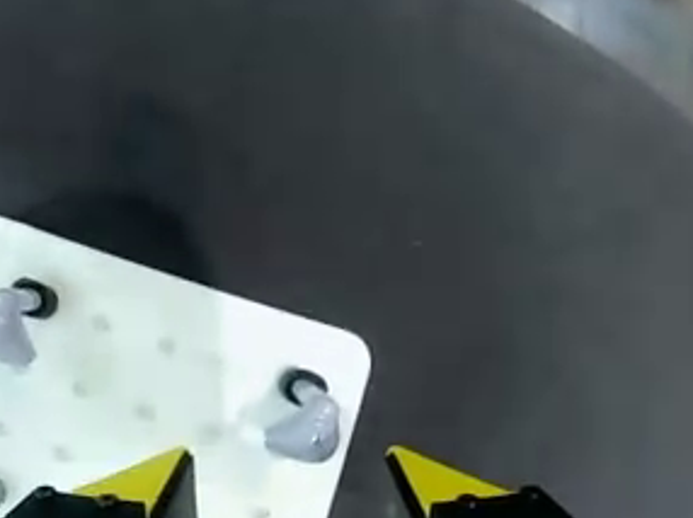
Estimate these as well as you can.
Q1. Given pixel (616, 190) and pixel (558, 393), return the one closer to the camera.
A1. I'd say pixel (558, 393).

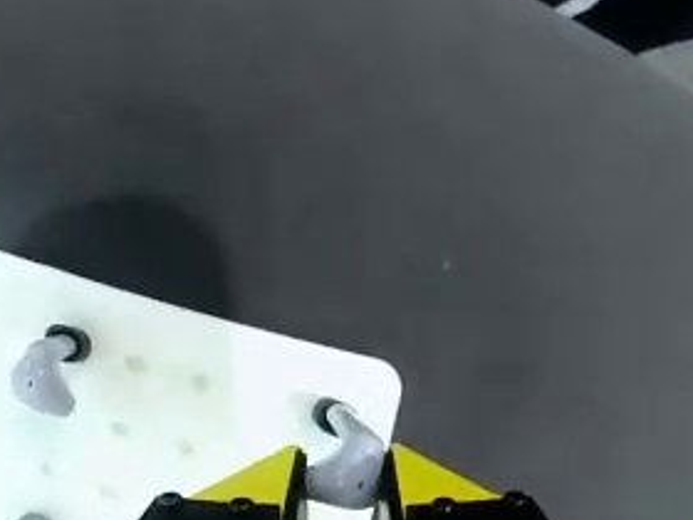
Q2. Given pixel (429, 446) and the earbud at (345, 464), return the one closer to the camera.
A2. I'd say the earbud at (345, 464).

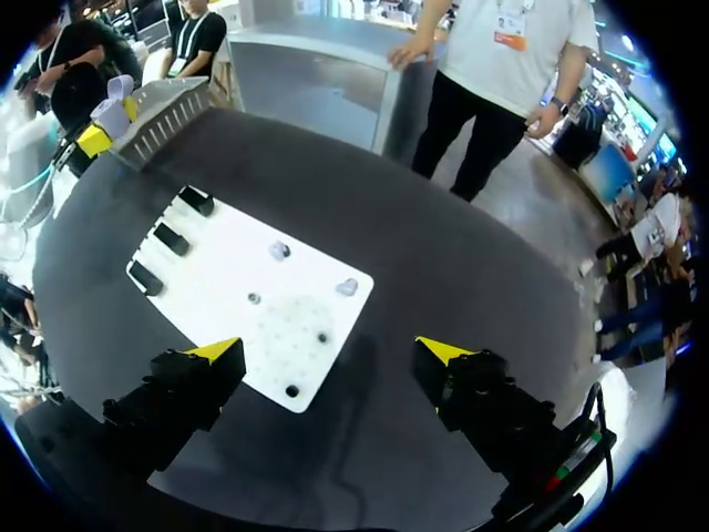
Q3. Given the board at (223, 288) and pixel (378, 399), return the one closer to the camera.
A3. I'd say pixel (378, 399).

